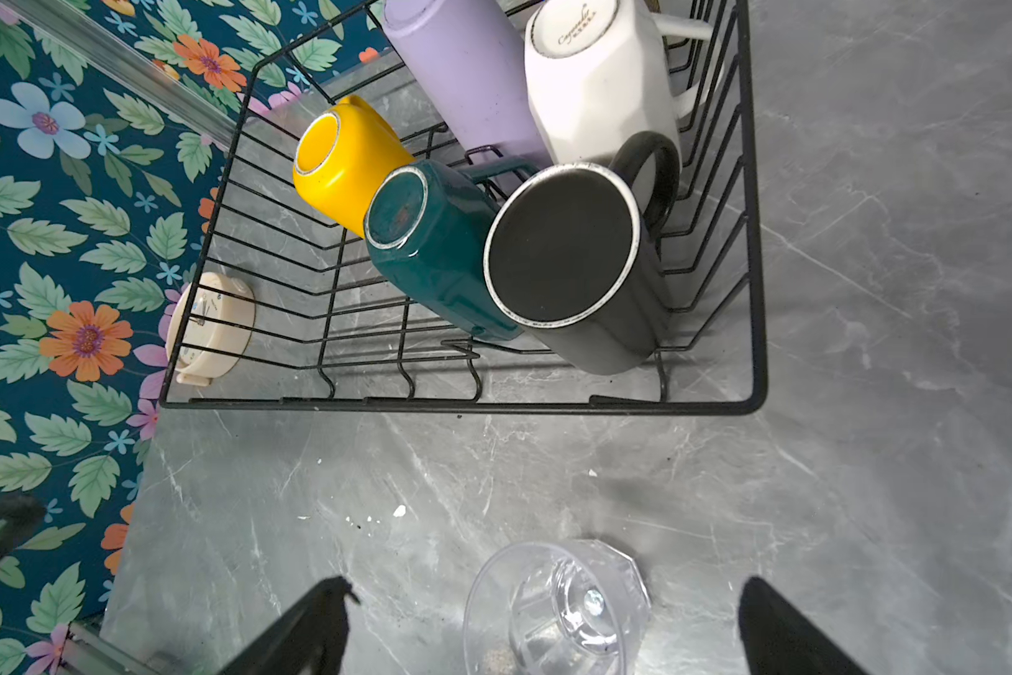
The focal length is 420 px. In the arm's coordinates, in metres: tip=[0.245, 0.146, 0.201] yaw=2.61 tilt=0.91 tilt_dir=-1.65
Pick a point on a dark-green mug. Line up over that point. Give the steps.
Dark-green mug: pixel (429, 219)
Where the gripper would land: (686, 541)
Offset right in the image: about -0.086 m
Offset up in the image: about 0.152 m
Image right, in the arm's axes = (cos(yaw), sin(yaw)) = (cos(2.61), sin(2.61)) = (-0.862, 0.507)
Image up, in the arm's axes = (-sin(yaw), cos(yaw)) = (-0.507, -0.862)
Move = offset right * image right + offset up * image up = -0.086 * (-0.862, 0.507) + 0.152 * (-0.507, -0.862) = (-0.003, -0.175) m
Goal = tip + move = (0.245, 0.146) + (-0.003, -0.175) = (0.242, -0.029) m
Distance to move = sqrt((-0.003)^2 + (-0.175)^2) = 0.175 m
Lined up to begin with (within 0.02 m)? 0.175 >= 0.02, so no
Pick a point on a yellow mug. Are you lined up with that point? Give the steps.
Yellow mug: pixel (350, 151)
Where the gripper would land: (686, 541)
Offset right in the image: about -0.183 m
Offset up in the image: about 0.248 m
Image right, in the arm's axes = (cos(yaw), sin(yaw)) = (cos(2.61), sin(2.61)) = (-0.862, 0.507)
Image up, in the arm's axes = (-sin(yaw), cos(yaw)) = (-0.507, -0.862)
Move = offset right * image right + offset up * image up = -0.183 * (-0.862, 0.507) + 0.248 * (-0.507, -0.862) = (0.032, -0.307) m
Goal = tip + move = (0.245, 0.146) + (0.032, -0.307) = (0.277, -0.161) m
Distance to move = sqrt(0.032^2 + (-0.307)^2) = 0.309 m
Lined up (within 0.02 m)? 0.309 >= 0.02, so no
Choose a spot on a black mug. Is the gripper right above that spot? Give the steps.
Black mug: pixel (574, 278)
Where the gripper would land: (686, 541)
Offset right in the image: about -0.014 m
Offset up in the image: about 0.111 m
Image right, in the arm's axes = (cos(yaw), sin(yaw)) = (cos(2.61), sin(2.61)) = (-0.862, 0.507)
Image up, in the arm's axes = (-sin(yaw), cos(yaw)) = (-0.507, -0.862)
Move = offset right * image right + offset up * image up = -0.014 * (-0.862, 0.507) + 0.111 * (-0.507, -0.862) = (-0.044, -0.103) m
Goal = tip + move = (0.245, 0.146) + (-0.044, -0.103) = (0.201, 0.043) m
Distance to move = sqrt((-0.044)^2 + (-0.103)^2) = 0.112 m
Lined up (within 0.02 m)? 0.112 >= 0.02, so no
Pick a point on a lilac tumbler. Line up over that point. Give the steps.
Lilac tumbler: pixel (458, 42)
Where the gripper would land: (686, 541)
Offset right in the image: about -0.073 m
Offset up in the image: about 0.261 m
Image right, in the arm's axes = (cos(yaw), sin(yaw)) = (cos(2.61), sin(2.61)) = (-0.862, 0.507)
Image up, in the arm's axes = (-sin(yaw), cos(yaw)) = (-0.507, -0.862)
Move = offset right * image right + offset up * image up = -0.073 * (-0.862, 0.507) + 0.261 * (-0.507, -0.862) = (-0.069, -0.262) m
Goal = tip + move = (0.245, 0.146) + (-0.069, -0.262) = (0.176, -0.116) m
Distance to move = sqrt((-0.069)^2 + (-0.262)^2) = 0.271 m
Lined up to begin with (within 0.02 m)? 0.271 >= 0.02, so no
